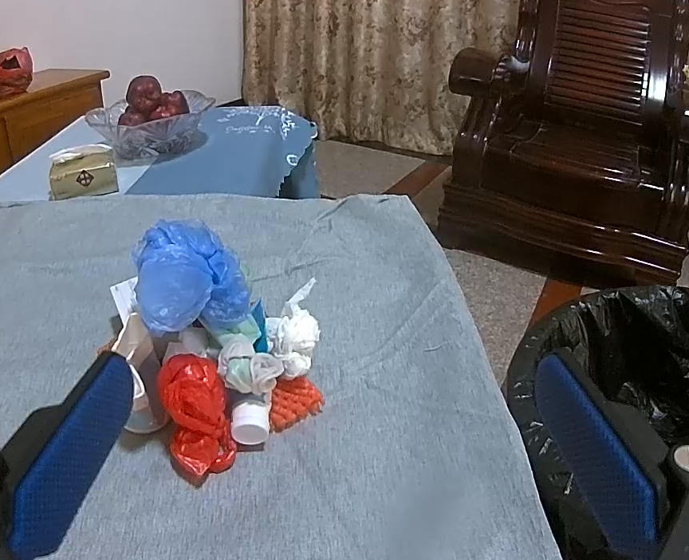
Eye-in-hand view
Give the pixel coordinates of a red bag. If something is missing from the image, reply can't see it. -> <194, 404>
Where in the image do you see the tissue box, and how far from the camera (in centimeters)? If something is missing from the image, reply can't see it. -> <84, 175>, 70 cm
Which one is closer up, the crumpled blue bag or the spot at <293, 87>? If something is missing from the image, reply can't see it. -> Of the crumpled blue bag and the spot at <293, 87>, the shallower in depth is the crumpled blue bag.
What is the distance between the camera and the grey-clothed table at <317, 559>? No need to be exact. If something is missing from the image, reply can't see it. -> In this image, the depth of the grey-clothed table at <317, 559> is roughly 28 cm.
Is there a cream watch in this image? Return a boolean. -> false
